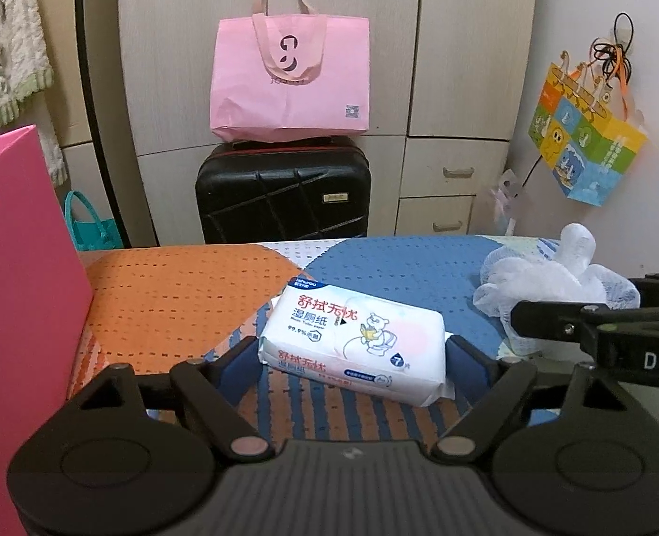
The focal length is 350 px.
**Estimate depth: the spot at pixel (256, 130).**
About 64.1 centimetres

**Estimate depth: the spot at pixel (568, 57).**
About 50.0 centimetres

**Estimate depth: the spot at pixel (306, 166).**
About 64.9 centimetres

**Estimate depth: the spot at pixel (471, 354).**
About 12.0 centimetres

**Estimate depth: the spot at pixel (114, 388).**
About 7.8 centimetres

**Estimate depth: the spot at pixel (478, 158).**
About 92.6 centimetres

